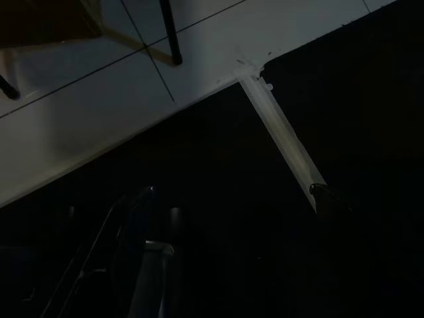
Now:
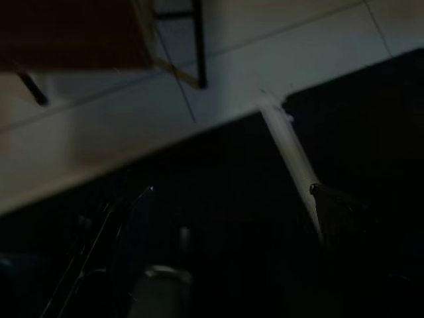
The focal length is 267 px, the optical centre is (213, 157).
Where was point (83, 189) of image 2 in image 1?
[68, 180]
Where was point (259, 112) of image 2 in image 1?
[238, 83]
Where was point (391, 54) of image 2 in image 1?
[369, 9]
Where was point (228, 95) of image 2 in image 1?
[205, 69]
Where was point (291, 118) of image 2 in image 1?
[270, 86]
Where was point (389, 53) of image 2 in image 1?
[367, 9]
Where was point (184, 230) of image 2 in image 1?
[174, 210]
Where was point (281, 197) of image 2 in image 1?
[267, 167]
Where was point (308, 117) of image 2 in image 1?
[288, 84]
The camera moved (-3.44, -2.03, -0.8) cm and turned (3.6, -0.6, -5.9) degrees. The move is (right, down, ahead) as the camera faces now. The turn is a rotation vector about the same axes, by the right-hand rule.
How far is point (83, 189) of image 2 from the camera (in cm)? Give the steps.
Match in image 1: (68, 180)
Lens distortion: small
Corrected for the turn = (68, 180) rotated by (-3.6, 0.6, 5.9) degrees = (68, 182)
Parallax in x = 68 - 83 = -15 px
Pixels from centre = 68 - 213 = -145 px
Depth = (focal length * move right - pixels from centre * move ahead) / parallax = (267 * (-3.44) - (-145) * (-0.8)) / (-15) = (-918.48 - 116) / (-15) = -1034.48 / (-15) = 69.0 cm
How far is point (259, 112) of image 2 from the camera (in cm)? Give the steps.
Match in image 1: (238, 83)
Lens distortion: small
Corrected for the turn = (238, 83) rotated by (-3.6, 0.6, 5.9) degrees = (247, 104)
Parallax in x = 247 - 259 = -12 px
Pixels from centre = 247 - 213 = 34 px
Depth = (focal length * move right - pixels from centre * move ahead) / parallax = (267 * (-3.44) - 34 * (-0.8)) / (-12) = (-918.48 - (-27.2)) / (-12) = -891.28 / (-12) = 74.3 cm
